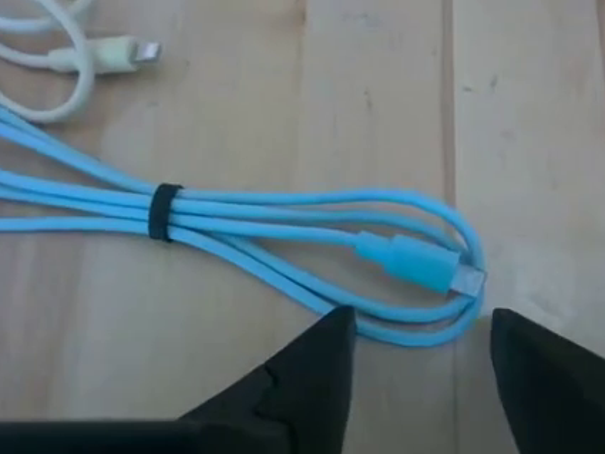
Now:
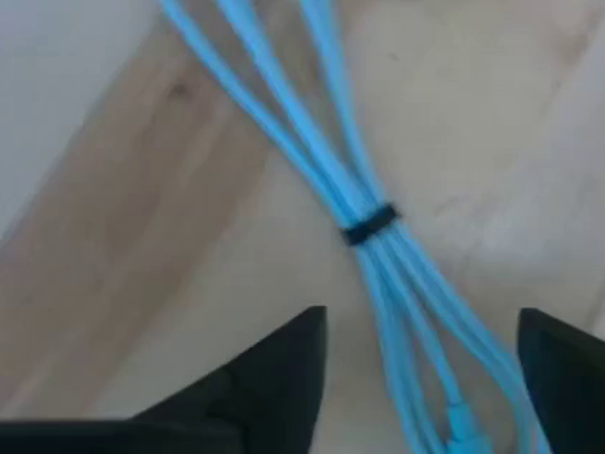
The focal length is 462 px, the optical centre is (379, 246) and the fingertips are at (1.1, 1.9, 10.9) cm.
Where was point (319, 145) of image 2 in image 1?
[93, 192]
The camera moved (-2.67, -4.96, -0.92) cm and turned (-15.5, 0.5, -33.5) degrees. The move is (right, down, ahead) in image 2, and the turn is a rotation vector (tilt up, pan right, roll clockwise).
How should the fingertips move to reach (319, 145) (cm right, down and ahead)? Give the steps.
Match in image 1: (93, 192)
Lens distortion: small
Without the rotation = (93, 192) rotated by (15.5, -0.5, 33.5) degrees = (178, -112)
Parallax in y = -112 - 145 = -257 px
Pixels from centre = -112 - 246 = -358 px
Depth = (focal length * move down - pixels from centre * move ahead) / parallax = (462 * (-4.96) - (-358) * (-0.92)) / (-257) = (-2291.52 - 329.36) / (-257) = -2620.88 / (-257) = 10.2 cm
Right of the camera = (x - centre x) * depth / focal length = (319 - 379) * 10.2 / 462 = -1.3 cm
Down from the camera = (y - centre y) * depth / focal length = (145 - 246) * 10.2 / 462 = -2.2 cm
Offset = (right, down, depth) - fingertips = (-1.3, -2.2, 10.2) - (1.1, 1.9, 10.9) = (-2.4, -4.1, -0.7) cm
Between the fingers? no
